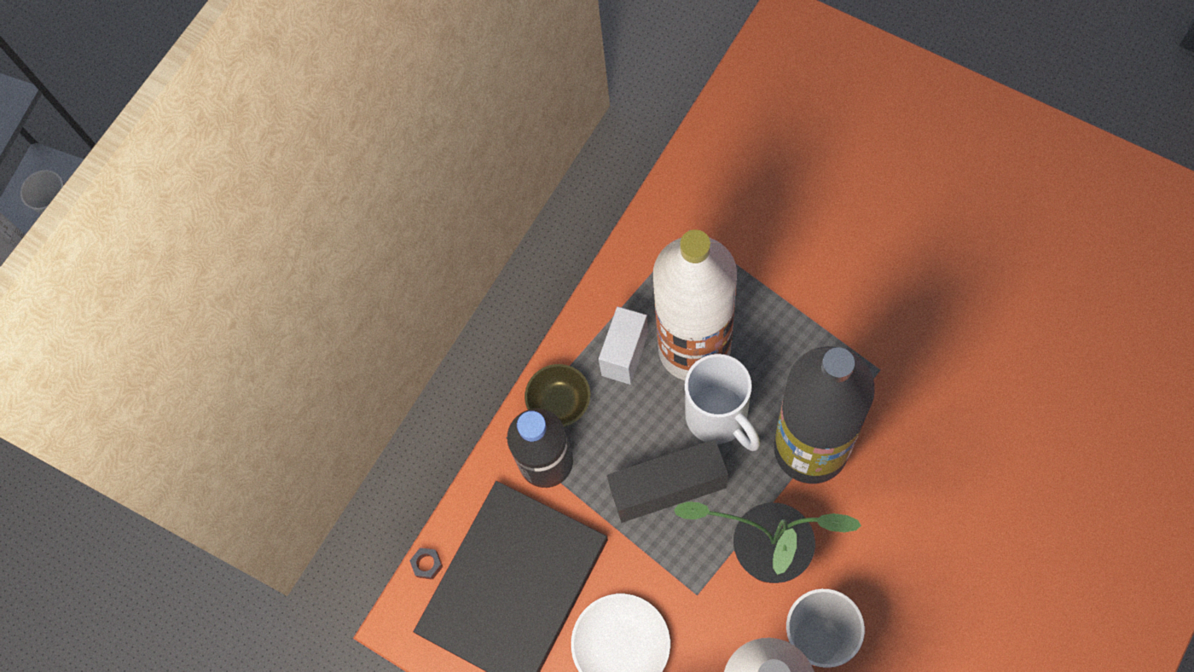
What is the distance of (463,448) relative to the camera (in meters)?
2.235

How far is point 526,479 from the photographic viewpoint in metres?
1.572

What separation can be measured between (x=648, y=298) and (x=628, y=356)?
0.391 ft

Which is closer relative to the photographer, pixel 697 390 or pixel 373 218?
pixel 697 390

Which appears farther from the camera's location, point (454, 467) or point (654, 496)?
point (454, 467)

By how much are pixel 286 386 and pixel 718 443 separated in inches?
23.50

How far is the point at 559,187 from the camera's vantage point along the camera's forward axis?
2389 millimetres

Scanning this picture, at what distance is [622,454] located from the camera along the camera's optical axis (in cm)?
158.4

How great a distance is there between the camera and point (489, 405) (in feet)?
7.409

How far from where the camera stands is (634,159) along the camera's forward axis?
2.397 meters

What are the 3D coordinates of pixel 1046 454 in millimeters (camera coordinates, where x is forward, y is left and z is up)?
(1553, -522, -137)

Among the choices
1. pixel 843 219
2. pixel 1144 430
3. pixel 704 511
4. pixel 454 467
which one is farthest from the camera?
pixel 454 467

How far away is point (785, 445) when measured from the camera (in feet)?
4.840

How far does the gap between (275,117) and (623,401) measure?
519mm

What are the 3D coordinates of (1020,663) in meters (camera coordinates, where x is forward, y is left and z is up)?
(1.476, -0.467, -0.362)

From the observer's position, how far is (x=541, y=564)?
4.994 feet

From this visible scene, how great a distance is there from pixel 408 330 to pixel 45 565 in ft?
2.438
